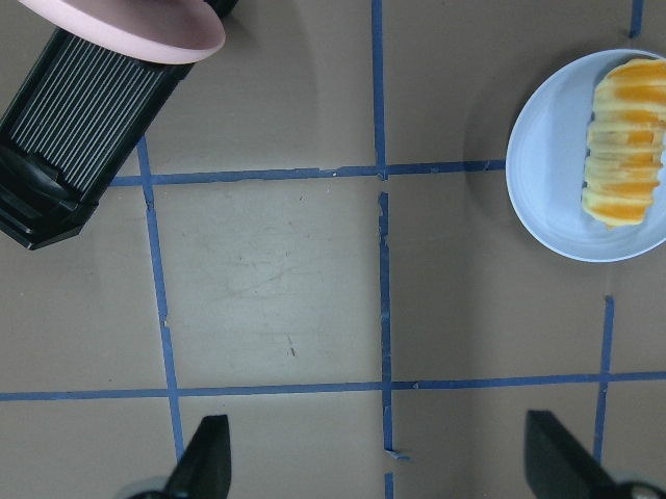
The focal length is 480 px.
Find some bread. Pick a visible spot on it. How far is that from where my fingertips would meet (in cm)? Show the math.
Where the fingertips would meet: at (373, 423), depth ~ 16.0 cm
Bread: at (624, 140), depth ~ 43.5 cm
Ahead = object depth - fingertip depth = 43.5 - 16.0 = 27.5 cm
Right of the fingertips ~ 24.9 cm
Down from the fingertips ~ -15.6 cm
Total distance = sqrt(ahead**2 + right**2 + down**2) = sqrt(27.5**2 + 24.9**2 + (-15.6)**2) = 40.2 cm
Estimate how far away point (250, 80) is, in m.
0.471
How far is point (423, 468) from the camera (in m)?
0.565
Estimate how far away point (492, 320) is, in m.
0.523
